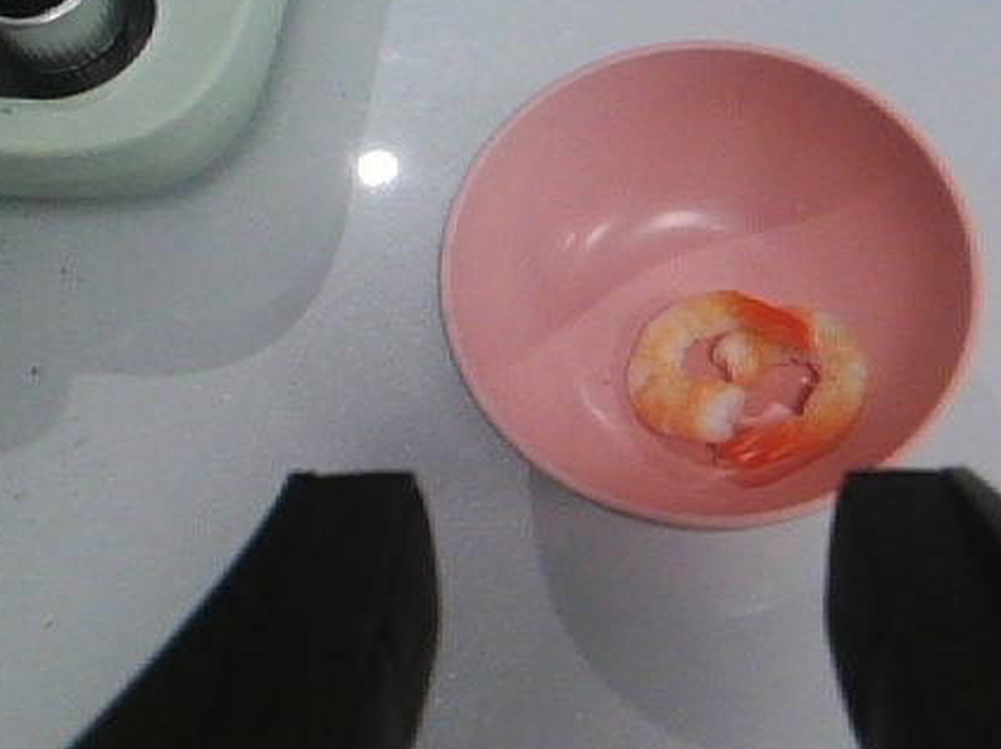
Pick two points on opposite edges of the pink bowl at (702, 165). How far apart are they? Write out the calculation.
Physical size ≈ 13.2 cm
Edges: (491, 420), (923, 145)
Apparent size = sqrt((923 - 491)^2 + (420 - 145)^2) = 512 px
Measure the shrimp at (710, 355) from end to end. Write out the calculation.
Physical size ≈ 4.6 cm
Edges: (651, 428), (755, 301)
Apparent size = sqrt((755 - 651)^2 + (428 - 301)^2) = 164 px
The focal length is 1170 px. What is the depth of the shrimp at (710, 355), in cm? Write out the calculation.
Distance = focal length * physical size / apparent size = 1170 * 4.6 / 164 = 32.8 cm
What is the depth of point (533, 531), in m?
0.322
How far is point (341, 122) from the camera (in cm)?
38.7
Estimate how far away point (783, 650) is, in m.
0.306
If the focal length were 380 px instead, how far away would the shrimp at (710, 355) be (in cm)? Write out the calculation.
Distance = focal length * physical size / apparent size = 380 * 4.6 / 164 = 10.7 cm
